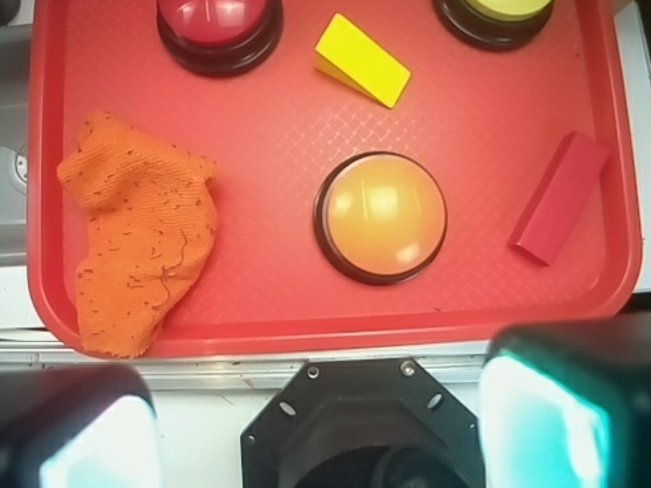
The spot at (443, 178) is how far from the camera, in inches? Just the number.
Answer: 12.0
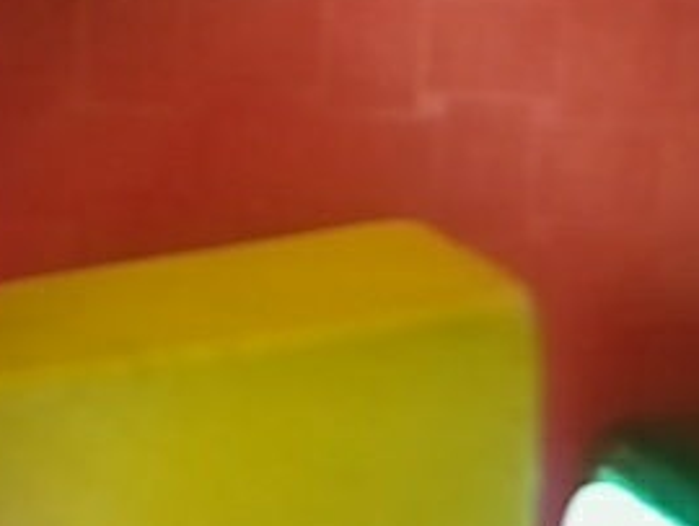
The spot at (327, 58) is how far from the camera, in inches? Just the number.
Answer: 2.6
